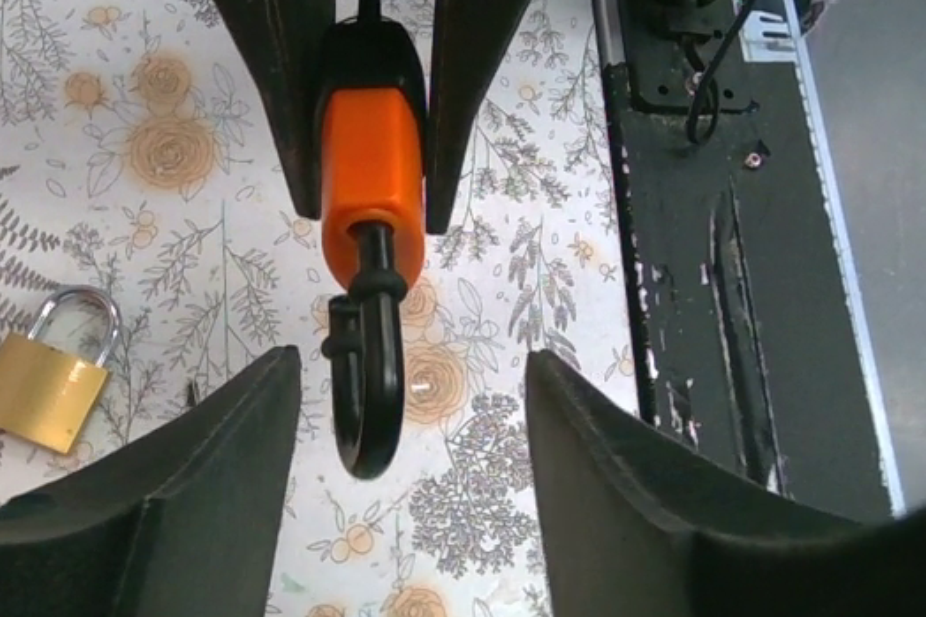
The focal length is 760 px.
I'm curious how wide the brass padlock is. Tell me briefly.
About 4.6 centimeters, judging by the image.

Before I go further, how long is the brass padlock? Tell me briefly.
Somewhere around 7.1 centimeters.

